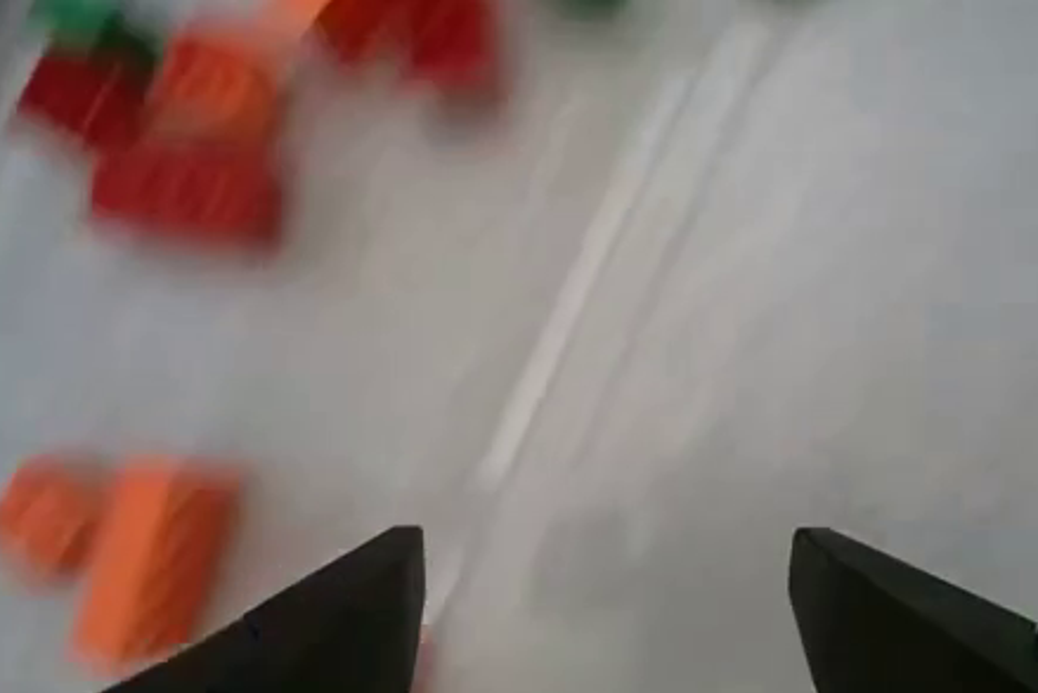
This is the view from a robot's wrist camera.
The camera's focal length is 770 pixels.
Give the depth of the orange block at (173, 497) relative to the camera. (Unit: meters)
around 0.23 m
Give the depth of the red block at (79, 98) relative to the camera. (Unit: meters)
around 0.26 m
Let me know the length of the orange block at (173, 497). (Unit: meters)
around 0.06 m
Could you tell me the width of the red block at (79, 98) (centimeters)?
around 3 cm
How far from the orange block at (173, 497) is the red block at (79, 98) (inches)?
around 6 in
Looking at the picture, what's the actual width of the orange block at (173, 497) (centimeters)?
around 4 cm
